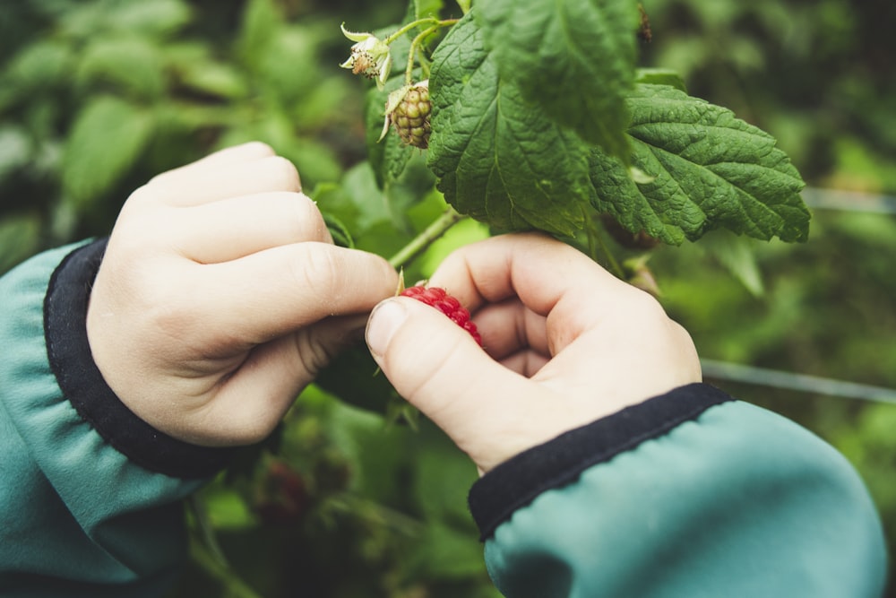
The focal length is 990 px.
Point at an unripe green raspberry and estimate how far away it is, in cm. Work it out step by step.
Position in the image: (412, 115)
Edges: (412, 85), (412, 144)
Apparent size = 144 - 85 = 59 px
True size ≈ 1.4 cm
Distance from the camera = focal length × true size / apparent size = 990 × 1.4 / 59 = 23.5 cm
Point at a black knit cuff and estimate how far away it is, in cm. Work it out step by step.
Position in the image: (581, 452)
Edges: (470, 507), (718, 389)
Apparent size = √((718 - 470)² + (507 - 389)²) = 275 px
True size ≈ 5.9 cm
Distance from the camera = focal length × true size / apparent size = 990 × 5.9 / 275 = 21.2 cm
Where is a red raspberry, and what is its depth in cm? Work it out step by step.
Position in the image: (444, 307)
Edges: (408, 287), (481, 338)
Apparent size = √((481 - 408)² + (338 - 287)²) = 89 px
True size ≈ 2.2 cm
Distance from the camera = focal length × true size / apparent size = 990 × 2.2 / 89 = 24.5 cm
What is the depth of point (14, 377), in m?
0.254
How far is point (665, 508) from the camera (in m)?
0.208
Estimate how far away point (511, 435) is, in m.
0.215
